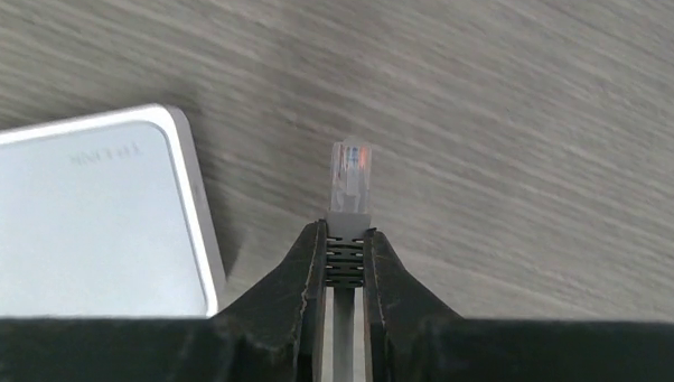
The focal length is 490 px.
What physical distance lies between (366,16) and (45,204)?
114 millimetres

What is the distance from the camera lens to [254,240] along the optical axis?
0.578 ft

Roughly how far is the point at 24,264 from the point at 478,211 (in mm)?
151

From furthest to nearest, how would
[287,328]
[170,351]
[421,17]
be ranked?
[421,17], [287,328], [170,351]

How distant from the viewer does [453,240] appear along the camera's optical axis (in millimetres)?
187

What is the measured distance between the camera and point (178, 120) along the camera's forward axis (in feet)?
0.476

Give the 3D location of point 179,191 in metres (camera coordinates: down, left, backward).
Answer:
(0.000, 0.046, -0.143)

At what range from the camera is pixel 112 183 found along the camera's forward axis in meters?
0.141

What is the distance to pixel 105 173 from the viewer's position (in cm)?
14.0

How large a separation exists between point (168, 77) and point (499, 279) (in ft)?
0.477

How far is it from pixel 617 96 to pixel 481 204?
67 mm

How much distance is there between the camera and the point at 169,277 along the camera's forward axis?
0.146 metres

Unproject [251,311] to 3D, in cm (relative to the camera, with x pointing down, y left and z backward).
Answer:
(2.0, 1.4, -8.3)

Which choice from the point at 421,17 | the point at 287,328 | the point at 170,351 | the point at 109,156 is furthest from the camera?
the point at 421,17

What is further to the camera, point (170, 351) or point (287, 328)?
point (287, 328)

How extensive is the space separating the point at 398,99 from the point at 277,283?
9.5 cm

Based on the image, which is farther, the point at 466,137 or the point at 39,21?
the point at 466,137

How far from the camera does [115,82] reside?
0.156 meters

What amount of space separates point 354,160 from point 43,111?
100mm

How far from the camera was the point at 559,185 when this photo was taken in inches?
7.39

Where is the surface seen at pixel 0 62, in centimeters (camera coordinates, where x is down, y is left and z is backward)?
(-3.9, 10.3, -15.0)

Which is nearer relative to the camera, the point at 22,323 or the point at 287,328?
the point at 22,323

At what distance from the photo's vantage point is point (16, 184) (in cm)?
13.8
